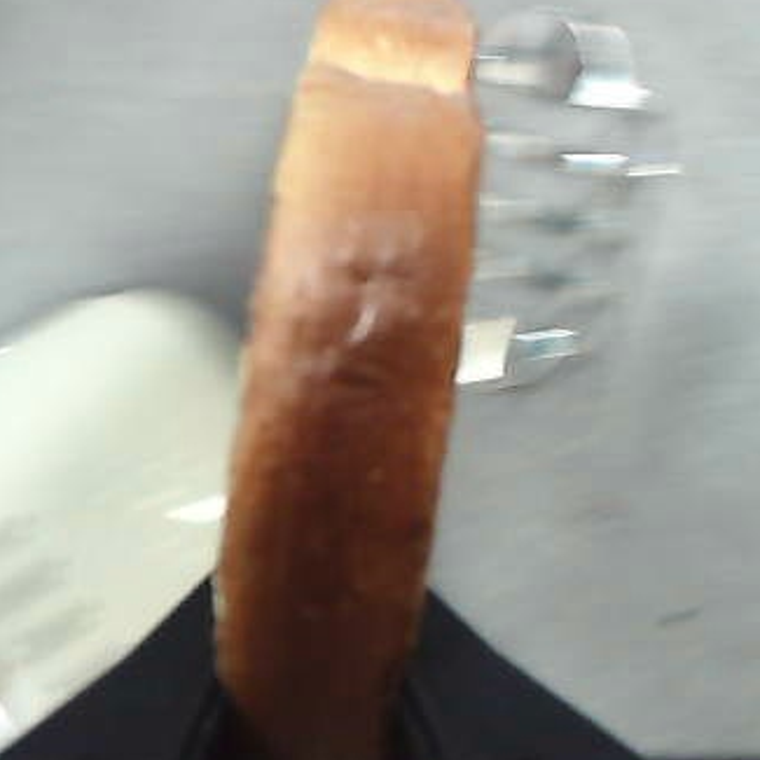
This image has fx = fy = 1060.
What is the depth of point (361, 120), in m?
0.080
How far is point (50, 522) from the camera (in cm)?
26.8
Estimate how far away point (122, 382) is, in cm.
31.5
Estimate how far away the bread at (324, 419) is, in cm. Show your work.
True size ≈ 1.6 cm
Edges: (241, 408), (444, 437)
Size in the image = √((444 − 241)² + (437 − 408)²) = 205 px
Distance from the camera = focal length × true size / size in the image = 1060 × 1.6 / 205 = 8.3 cm
